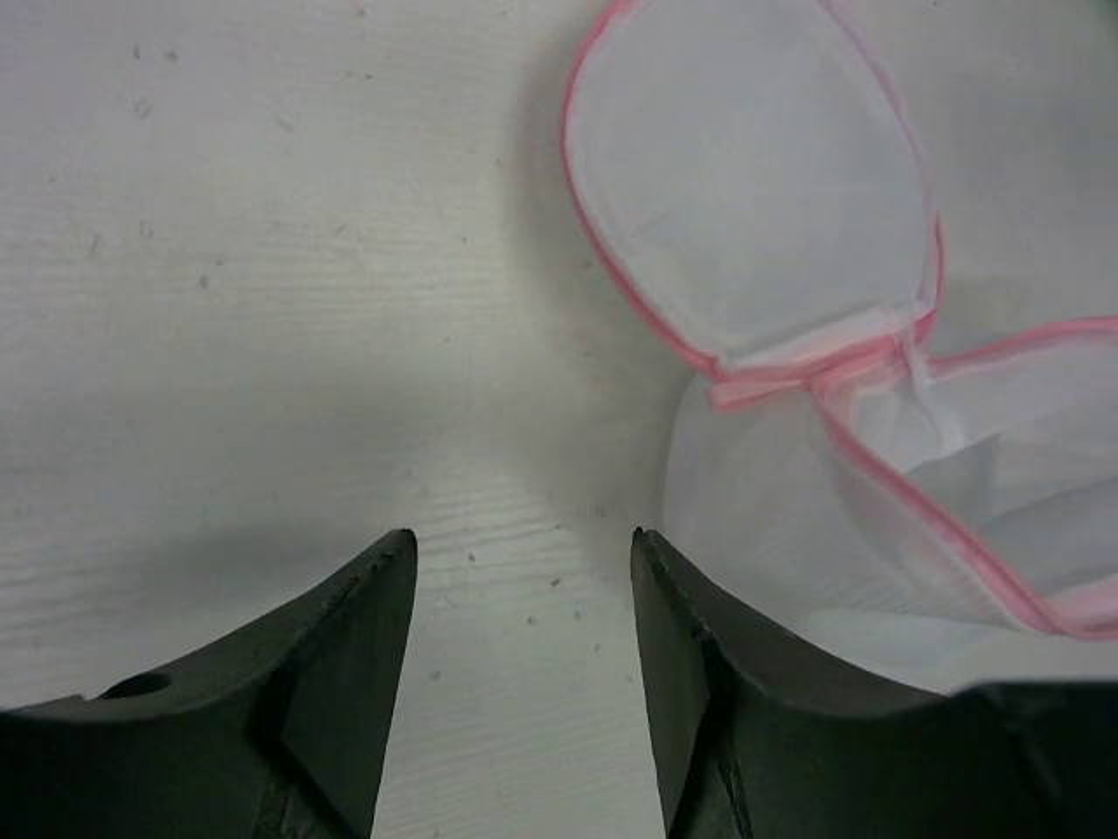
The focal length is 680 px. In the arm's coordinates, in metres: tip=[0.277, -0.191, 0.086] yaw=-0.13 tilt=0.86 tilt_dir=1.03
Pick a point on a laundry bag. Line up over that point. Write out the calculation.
Laundry bag: at (860, 472)
Spot straight below the gripper: (442, 485)
Gap right in the picture ≈ 0.075 m
Gap up in the picture ≈ 0.012 m
Picture right, in the arm's axes = (cos(yaw), sin(yaw)) = (cos(-0.13), sin(-0.13)) = (0.992, -0.130)
Picture up, in the arm's axes = (-sin(yaw), cos(yaw)) = (0.130, 0.992)
Move = gap right · picture right + gap up · picture up = 0.075 · (0.992, -0.130) + 0.012 · (0.130, 0.992) = (0.076, 0.002) m
Goal = tip + move = (0.277, -0.191) + (0.076, 0.002) = (0.353, -0.189) m
Distance to move = √(0.076² + 0.002²) = 0.076 m
Already lined up (within 0.02 m)? 0.076 ≥ 0.02, so no
